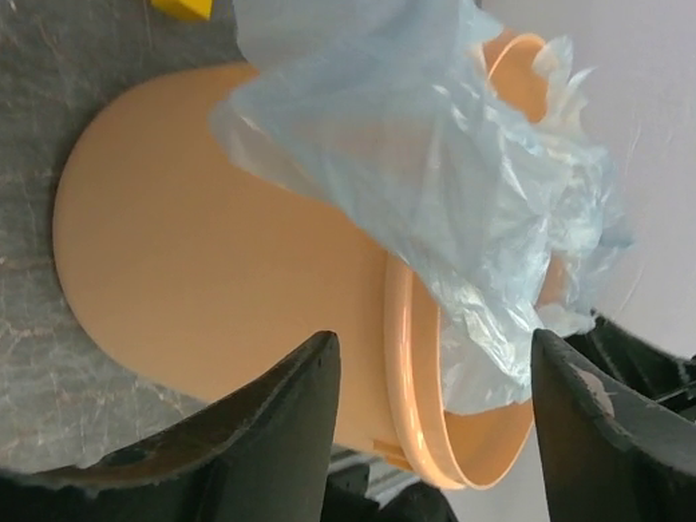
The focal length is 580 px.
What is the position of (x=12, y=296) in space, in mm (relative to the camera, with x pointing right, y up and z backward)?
(-176, -19, -339)

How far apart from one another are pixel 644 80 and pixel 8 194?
0.76m

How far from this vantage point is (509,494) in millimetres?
794

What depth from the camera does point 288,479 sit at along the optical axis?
0.334 ft

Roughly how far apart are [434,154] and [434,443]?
115mm

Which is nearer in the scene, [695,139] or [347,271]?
[347,271]

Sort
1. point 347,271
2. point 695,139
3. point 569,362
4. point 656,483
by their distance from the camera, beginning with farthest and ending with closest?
point 695,139
point 347,271
point 569,362
point 656,483

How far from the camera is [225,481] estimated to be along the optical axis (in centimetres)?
7.4

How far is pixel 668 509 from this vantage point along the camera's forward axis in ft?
0.18

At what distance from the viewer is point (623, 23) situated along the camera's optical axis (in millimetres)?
787

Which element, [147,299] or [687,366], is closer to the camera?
[147,299]

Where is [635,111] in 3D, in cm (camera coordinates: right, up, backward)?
(40.3, 21.1, -76.4)

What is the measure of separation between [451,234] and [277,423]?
0.11 m

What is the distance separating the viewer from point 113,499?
0.05 m

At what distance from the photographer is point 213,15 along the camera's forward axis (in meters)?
0.43

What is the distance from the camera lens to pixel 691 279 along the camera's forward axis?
2.304ft

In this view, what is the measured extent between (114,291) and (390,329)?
174 mm
